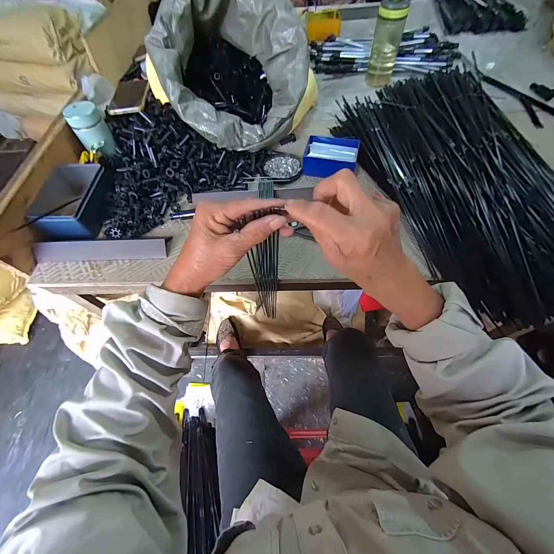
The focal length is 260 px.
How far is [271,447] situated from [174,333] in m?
0.37

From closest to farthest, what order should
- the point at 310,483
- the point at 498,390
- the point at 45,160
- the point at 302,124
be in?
the point at 498,390, the point at 310,483, the point at 45,160, the point at 302,124

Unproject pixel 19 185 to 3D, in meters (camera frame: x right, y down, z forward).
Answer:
(-0.454, -0.161, 0.466)

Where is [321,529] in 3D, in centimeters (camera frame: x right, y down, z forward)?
(4.2, 23.5, 24.6)

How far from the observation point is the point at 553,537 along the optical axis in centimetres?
16.7

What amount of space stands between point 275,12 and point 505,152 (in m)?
0.51

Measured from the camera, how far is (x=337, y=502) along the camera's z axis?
0.28 meters

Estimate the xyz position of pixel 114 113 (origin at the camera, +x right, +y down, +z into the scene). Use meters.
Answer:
(-0.357, -0.360, 0.582)

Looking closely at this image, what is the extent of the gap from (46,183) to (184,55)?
0.39m

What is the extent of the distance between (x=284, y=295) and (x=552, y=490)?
1.03 metres

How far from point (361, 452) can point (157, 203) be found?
612 millimetres

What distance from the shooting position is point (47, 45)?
1702 millimetres

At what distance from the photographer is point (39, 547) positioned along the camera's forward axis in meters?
0.18

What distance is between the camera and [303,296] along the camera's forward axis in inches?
47.65

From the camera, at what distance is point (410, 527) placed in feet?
0.71

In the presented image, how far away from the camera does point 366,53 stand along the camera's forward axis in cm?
80.9

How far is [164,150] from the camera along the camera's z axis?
1.809ft

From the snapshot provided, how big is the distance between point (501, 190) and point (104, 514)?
630mm

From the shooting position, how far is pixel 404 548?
196 millimetres

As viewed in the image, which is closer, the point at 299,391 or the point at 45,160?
the point at 45,160

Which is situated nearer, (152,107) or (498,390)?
(498,390)

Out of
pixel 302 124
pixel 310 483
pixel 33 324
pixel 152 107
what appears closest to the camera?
pixel 310 483
